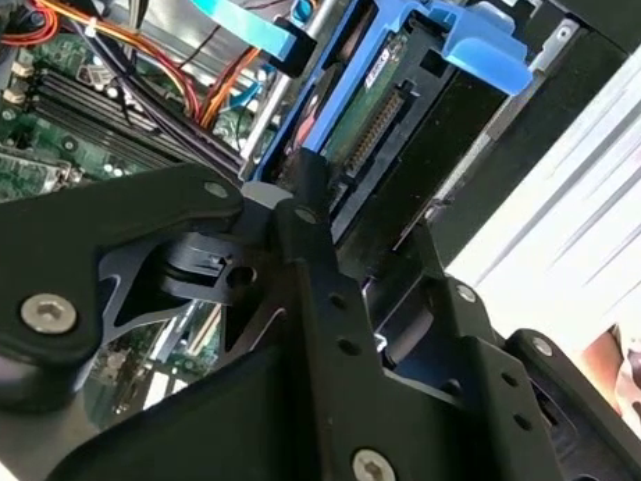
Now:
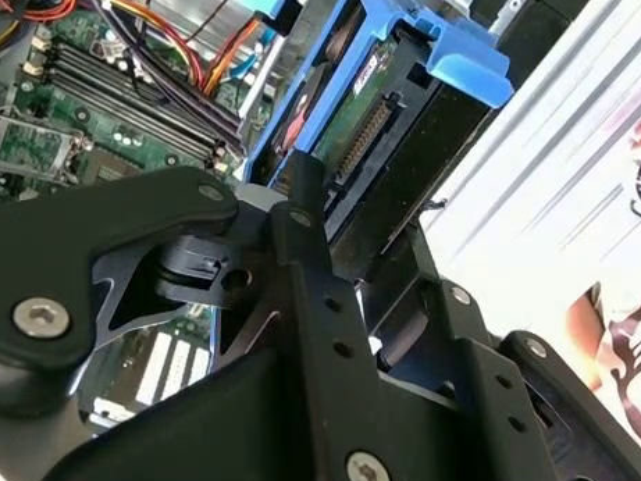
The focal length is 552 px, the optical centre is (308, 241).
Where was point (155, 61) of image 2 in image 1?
[146, 91]
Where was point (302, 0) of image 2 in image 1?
[314, 31]
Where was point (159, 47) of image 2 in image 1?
[151, 72]
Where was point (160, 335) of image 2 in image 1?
[156, 376]
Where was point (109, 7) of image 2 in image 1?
[93, 34]
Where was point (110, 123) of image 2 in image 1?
[100, 152]
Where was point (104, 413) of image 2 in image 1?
hidden
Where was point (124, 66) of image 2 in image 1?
[114, 93]
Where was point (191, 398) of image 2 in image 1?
on the gripper
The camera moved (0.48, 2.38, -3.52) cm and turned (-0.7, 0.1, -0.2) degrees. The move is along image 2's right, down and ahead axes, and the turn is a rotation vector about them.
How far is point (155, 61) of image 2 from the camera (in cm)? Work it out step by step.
In image 1: (146, 91)
Lens distortion: small
Without the rotation = (146, 91) rotated by (0.7, -0.1, 0.2) degrees = (145, 83)
Shift in y = 83 - 61 = 22 px
Pixels from centre = 83 - 241 = -158 px
Depth = (focal length * move down - pixels from centre * move ahead) / shift = (552 * 2.38 - (-158) * (-3.52)) / 22 = (1313.76 - 556.16) / 22 = 757.6 / 22 = 34.4 cm
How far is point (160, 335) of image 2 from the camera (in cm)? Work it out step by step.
In image 1: (156, 376)
Lens distortion: small
Without the rotation = (156, 376) rotated by (0.7, -0.1, 0.2) degrees = (155, 368)
Shift in y = 368 - 335 = 33 px
Pixels from centre = 368 - 241 = 127 px
Depth = (focal length * move down - pixels from centre * move ahead) / shift = (552 * 2.38 - 127 * (-3.52)) / 33 = (1313.76 - (-447.04)) / 33 = 1760.8 / 33 = 53.4 cm
